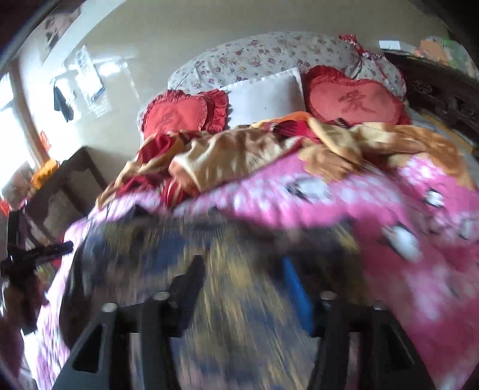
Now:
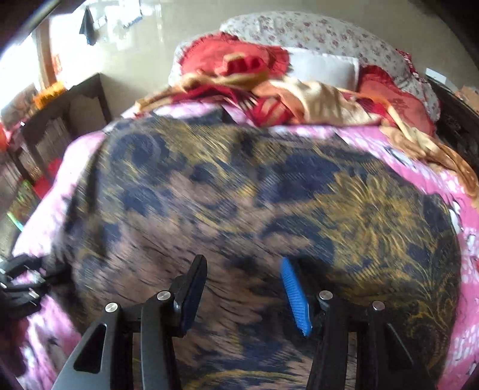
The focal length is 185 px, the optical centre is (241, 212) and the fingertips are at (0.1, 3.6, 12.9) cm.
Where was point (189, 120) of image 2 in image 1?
[117, 221]
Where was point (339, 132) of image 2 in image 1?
[238, 187]
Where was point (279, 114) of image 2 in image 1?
[178, 193]
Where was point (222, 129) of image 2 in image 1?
[131, 229]
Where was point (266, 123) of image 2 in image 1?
[172, 205]
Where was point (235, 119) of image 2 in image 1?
[148, 208]
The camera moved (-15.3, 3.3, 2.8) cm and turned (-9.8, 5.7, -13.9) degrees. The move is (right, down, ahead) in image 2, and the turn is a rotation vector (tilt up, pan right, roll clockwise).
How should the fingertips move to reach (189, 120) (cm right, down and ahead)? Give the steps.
In image 1: (117, 221)
Lens distortion: too large to triangulate
Depth ≈ 19.3 cm
Right of the camera ≈ -6.1 cm
Down from the camera ≈ -10.9 cm
From the fingertips = (right, down, depth) - fingertips = (-6.1, -10.9, 19.3) - (0.1, 3.6, 12.9) = (-6.2, -14.5, 6.4) cm
Would the fingertips close on that exact spot? no
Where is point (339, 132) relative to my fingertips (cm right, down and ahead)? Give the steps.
In image 1: (238, 187)
Lens distortion: too large to triangulate
Depth ≈ 21.0 cm
Right of the camera ≈ 13.6 cm
Down from the camera ≈ -10.9 cm
From the fingertips = (right, down, depth) - fingertips = (13.6, -10.9, 21.0) - (0.1, 3.6, 12.9) = (13.5, -14.5, 8.1) cm
Would the fingertips close on that exact spot? no
